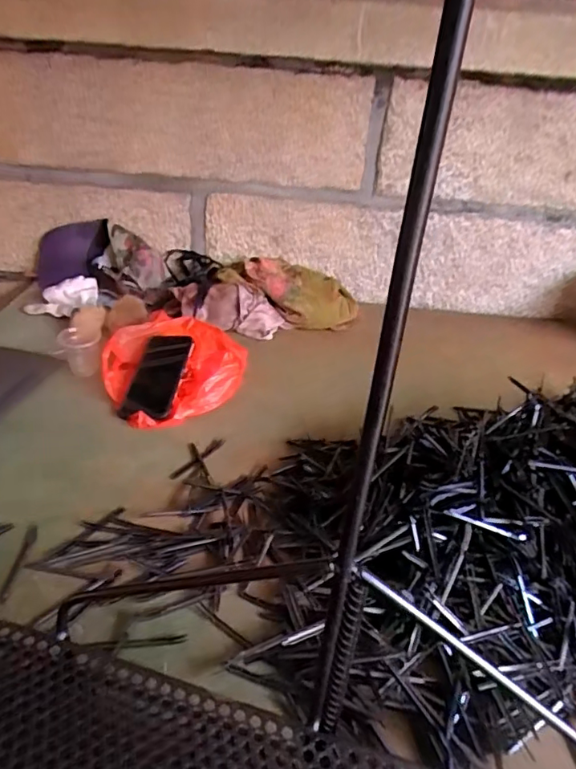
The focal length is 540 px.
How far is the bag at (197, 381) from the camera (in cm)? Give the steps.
Edge pixels: (101, 365), (247, 365)
Real size ≈ 22.9 cm
Size in the image = 247 - 101 = 146 px
Distance from the camera = focal length × real size / size in the image = 540 × 22.9 / 146 = 84.7 cm
